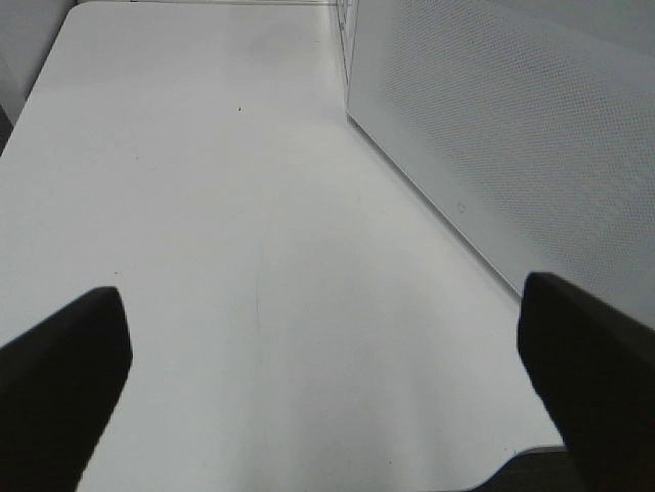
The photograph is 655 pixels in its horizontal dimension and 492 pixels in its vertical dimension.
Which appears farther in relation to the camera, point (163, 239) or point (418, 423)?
point (163, 239)

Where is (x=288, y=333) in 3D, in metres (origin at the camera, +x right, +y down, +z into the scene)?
(-0.028, 0.083, 0.381)

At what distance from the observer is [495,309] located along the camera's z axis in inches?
15.85

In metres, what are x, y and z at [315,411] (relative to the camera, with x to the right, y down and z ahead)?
(-0.007, 0.128, 0.345)

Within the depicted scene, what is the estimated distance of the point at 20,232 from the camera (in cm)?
43.1

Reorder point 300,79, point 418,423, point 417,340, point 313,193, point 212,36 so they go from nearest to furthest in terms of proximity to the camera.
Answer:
1. point 418,423
2. point 417,340
3. point 313,193
4. point 300,79
5. point 212,36

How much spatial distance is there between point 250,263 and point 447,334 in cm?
16.8

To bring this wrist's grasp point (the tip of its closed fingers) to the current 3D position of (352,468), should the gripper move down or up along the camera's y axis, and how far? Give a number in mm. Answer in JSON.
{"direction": "down", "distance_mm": 124}

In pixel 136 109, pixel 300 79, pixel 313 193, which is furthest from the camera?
pixel 300 79

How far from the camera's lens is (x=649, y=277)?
0.938 feet

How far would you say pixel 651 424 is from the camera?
0.261 feet

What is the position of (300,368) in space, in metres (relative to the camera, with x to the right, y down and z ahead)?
(-0.018, 0.104, 0.364)

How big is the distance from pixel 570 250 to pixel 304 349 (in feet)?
0.64

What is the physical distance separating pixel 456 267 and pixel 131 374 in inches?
10.46

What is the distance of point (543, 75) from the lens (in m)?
0.30

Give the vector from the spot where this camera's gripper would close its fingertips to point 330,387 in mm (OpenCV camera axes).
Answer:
(3, 84, 235)

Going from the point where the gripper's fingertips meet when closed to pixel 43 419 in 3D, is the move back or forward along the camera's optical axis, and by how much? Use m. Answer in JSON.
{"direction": "back", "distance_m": 0.033}

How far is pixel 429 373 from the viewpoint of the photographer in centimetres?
36.6

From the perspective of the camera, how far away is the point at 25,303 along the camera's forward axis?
387mm

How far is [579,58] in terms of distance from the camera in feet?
0.92

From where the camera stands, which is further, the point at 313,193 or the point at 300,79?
the point at 300,79

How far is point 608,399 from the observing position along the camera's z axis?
91mm

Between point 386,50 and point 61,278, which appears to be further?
point 386,50

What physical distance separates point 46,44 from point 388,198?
1.495 ft

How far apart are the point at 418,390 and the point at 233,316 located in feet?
0.48

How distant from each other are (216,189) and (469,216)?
22.9 cm

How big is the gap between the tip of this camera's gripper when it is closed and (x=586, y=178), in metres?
0.24
